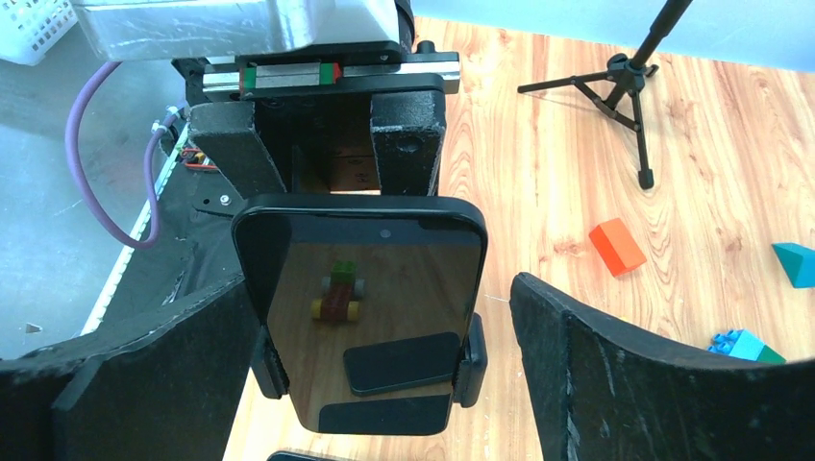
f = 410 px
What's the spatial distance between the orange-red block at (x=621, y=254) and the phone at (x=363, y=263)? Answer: approximately 35.3 centimeters
